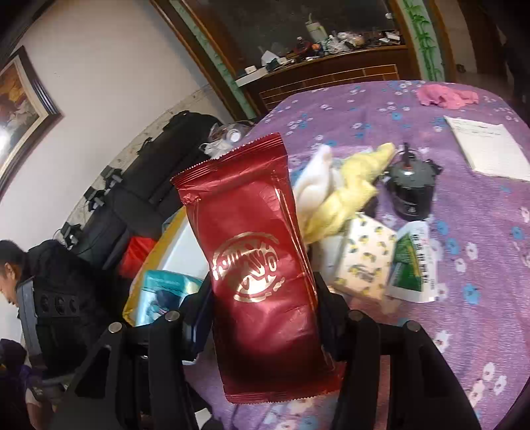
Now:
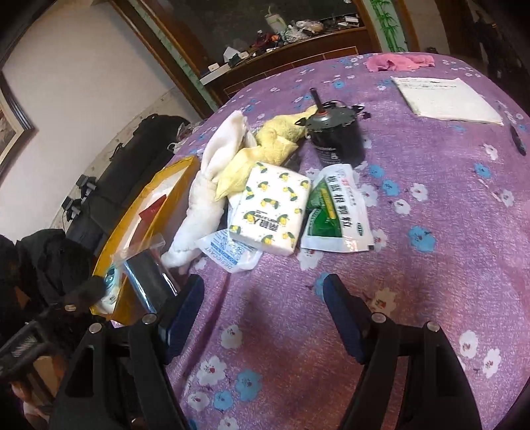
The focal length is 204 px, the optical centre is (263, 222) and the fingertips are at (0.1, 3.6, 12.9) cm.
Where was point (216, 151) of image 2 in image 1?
[305, 189]
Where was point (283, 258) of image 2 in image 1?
[368, 303]
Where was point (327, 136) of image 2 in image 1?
[411, 191]
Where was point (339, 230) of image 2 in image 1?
[420, 285]
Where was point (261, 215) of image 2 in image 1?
[362, 268]
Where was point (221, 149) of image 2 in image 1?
[312, 187]
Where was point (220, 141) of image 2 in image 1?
[312, 179]
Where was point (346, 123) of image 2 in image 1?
[431, 184]
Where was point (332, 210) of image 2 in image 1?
[416, 268]
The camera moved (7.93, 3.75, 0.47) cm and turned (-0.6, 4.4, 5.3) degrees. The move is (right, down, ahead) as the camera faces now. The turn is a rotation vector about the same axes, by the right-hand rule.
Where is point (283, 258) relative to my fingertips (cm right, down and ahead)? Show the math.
In image 1: (368, 303)
Lens distortion: too large to triangulate
Depth by eye: about 17.6 cm
Right of the camera = (x - centre x) * depth / focal length = (283 - 263) * 17.6 / 204 = 1.7 cm
Down from the camera = (y - centre y) * depth / focal length = (258 - 222) * 17.6 / 204 = 3.1 cm
From the fingertips = (right, down, depth) - fingertips = (1.7, 3.1, 17.6) - (0.1, 3.6, 12.9) = (1.6, -0.5, 4.7) cm
Would closing now pinch that exact spot? no
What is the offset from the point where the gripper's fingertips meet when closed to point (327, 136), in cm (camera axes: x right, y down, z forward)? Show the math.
In image 1: (411, 191)
Lens distortion: too large to triangulate
Depth by eye: about 17.9 cm
Right of the camera: about 6.2 cm
Down from the camera: about -8.4 cm
From the fingertips = (right, down, depth) - fingertips = (6.2, -8.4, 17.9) - (0.1, 3.6, 12.9) = (6.1, -12.0, 5.0) cm
Would closing now pinch that exact spot? no
